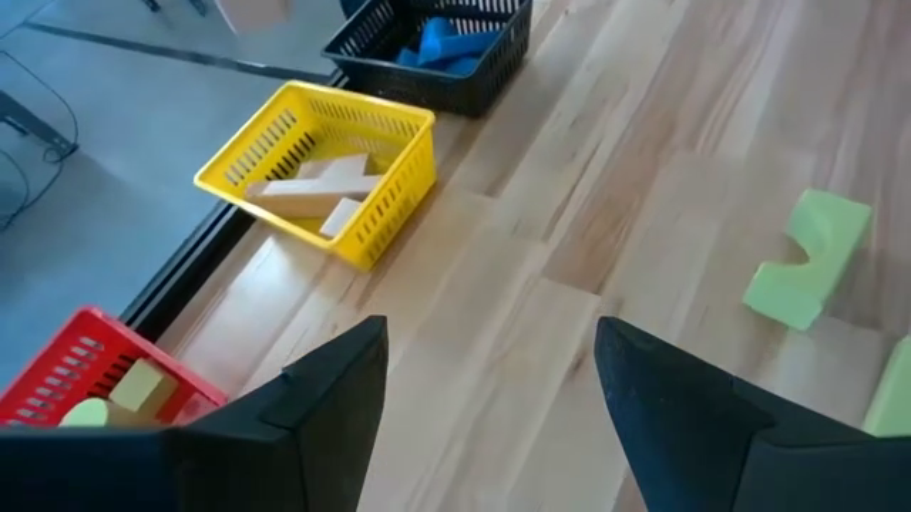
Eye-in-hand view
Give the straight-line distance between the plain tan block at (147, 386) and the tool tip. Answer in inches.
11.4 inches
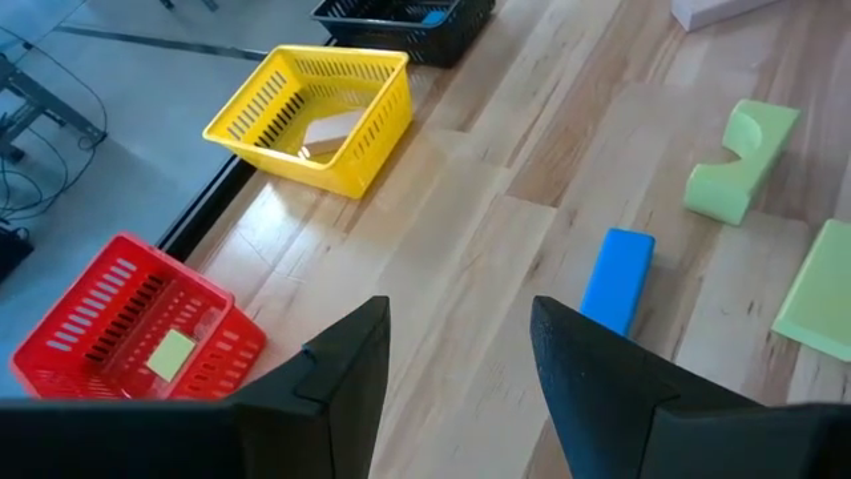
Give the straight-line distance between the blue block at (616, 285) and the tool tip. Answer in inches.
5.7 inches
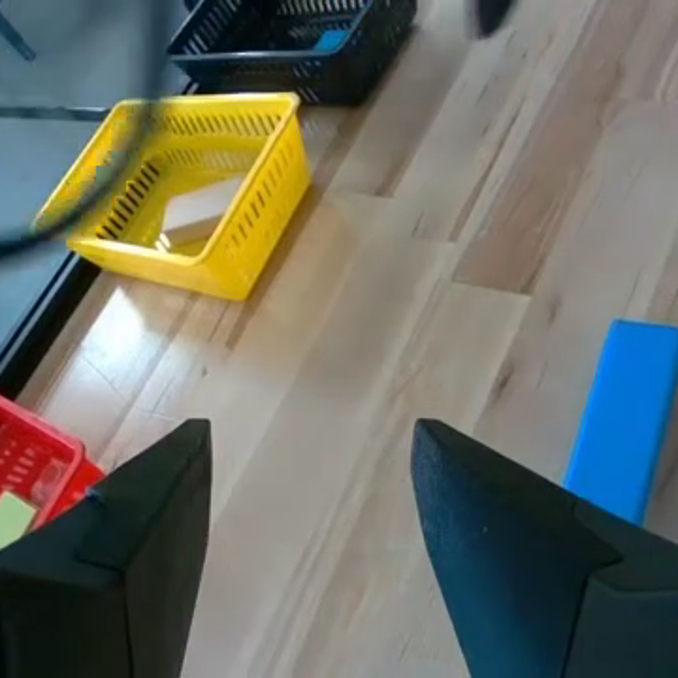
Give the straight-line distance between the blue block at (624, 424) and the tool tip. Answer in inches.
6.0 inches
